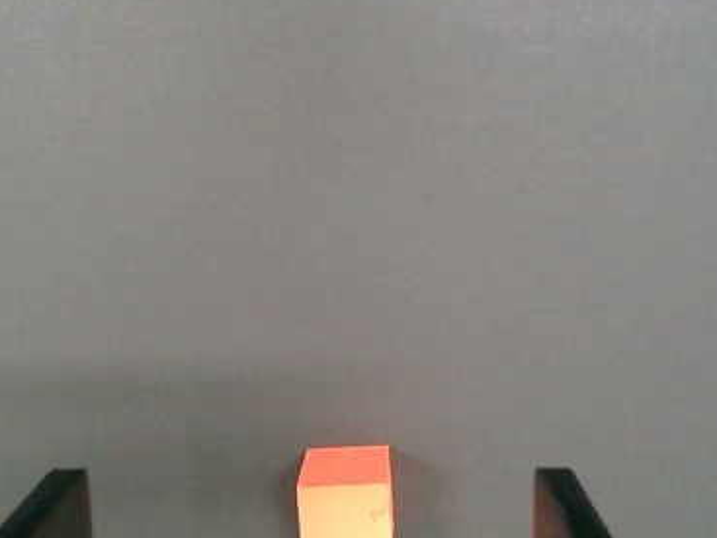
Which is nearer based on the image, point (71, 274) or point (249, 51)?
point (249, 51)

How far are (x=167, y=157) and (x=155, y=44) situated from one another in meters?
0.079

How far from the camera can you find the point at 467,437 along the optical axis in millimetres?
554

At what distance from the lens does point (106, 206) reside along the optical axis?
53.4 centimetres

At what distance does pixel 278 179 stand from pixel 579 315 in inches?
9.11

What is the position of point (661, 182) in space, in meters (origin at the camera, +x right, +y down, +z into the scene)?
(0.207, -0.059, 0.516)

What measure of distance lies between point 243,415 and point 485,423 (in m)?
0.176

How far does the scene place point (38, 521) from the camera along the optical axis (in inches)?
5.18

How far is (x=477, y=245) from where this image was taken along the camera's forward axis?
52.9 cm

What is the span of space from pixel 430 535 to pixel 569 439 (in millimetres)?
124

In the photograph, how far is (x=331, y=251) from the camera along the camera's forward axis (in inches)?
21.00

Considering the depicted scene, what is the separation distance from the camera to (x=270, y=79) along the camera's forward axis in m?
0.514

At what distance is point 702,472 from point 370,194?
31.0 centimetres

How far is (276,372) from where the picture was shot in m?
0.551

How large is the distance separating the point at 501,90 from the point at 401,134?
0.241 feet

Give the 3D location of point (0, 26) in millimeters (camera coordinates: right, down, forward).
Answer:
(-251, -170, 515)

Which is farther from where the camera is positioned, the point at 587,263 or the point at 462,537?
the point at 462,537

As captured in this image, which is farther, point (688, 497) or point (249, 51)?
point (688, 497)

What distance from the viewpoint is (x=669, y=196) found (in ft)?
1.697

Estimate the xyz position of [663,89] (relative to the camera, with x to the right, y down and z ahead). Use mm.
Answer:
(205, -122, 505)

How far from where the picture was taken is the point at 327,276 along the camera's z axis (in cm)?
53.7
